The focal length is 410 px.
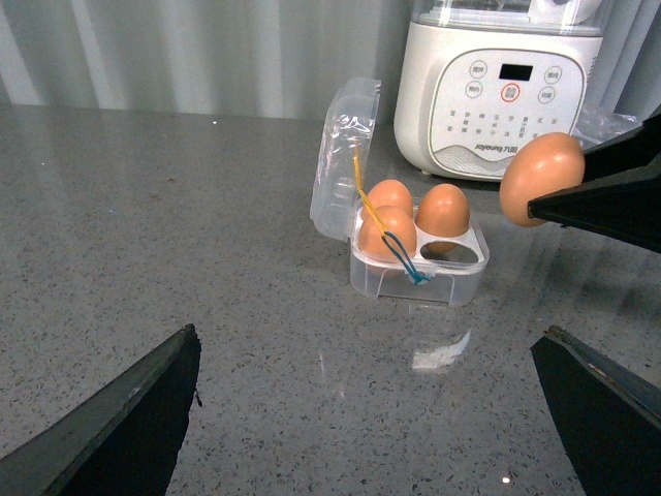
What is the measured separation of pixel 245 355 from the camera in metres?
0.251

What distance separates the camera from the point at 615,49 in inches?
24.17

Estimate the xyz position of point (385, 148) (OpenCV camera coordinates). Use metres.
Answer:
(0.082, -0.156, 0.607)

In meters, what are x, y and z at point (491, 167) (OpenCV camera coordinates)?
(0.179, -0.096, 0.456)

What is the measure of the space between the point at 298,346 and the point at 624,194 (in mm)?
195

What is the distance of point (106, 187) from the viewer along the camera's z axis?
0.450 m

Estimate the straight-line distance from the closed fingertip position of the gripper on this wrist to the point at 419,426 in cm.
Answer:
13.9

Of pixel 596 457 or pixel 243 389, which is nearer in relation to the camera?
pixel 596 457

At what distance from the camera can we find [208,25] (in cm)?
64.9

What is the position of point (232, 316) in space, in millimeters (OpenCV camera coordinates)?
(-66, 42, 280)

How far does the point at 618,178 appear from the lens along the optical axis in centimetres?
20.2

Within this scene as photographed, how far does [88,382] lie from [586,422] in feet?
0.793

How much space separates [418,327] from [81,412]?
236 mm

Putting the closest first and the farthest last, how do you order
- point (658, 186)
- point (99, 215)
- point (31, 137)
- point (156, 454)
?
point (156, 454) → point (658, 186) → point (99, 215) → point (31, 137)

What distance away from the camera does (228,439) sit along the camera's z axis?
205mm

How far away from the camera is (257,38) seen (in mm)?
656

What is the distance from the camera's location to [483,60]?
15.89 inches

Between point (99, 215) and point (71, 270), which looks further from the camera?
point (99, 215)

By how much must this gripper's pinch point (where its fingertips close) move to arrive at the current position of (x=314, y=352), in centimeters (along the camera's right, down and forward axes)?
(-1.8, 4.0, 15.4)

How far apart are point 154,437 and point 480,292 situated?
0.281 metres

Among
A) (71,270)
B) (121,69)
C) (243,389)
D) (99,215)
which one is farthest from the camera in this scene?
(121,69)

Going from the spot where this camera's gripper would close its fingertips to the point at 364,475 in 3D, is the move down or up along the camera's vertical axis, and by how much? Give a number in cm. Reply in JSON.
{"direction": "down", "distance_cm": 8.3}

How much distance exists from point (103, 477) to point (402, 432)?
0.174 metres

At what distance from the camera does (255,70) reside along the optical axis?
0.683 m

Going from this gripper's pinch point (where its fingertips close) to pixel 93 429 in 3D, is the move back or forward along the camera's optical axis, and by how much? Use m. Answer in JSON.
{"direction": "back", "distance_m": 0.036}

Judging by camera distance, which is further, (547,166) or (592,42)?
(592,42)

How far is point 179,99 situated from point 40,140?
0.228 meters
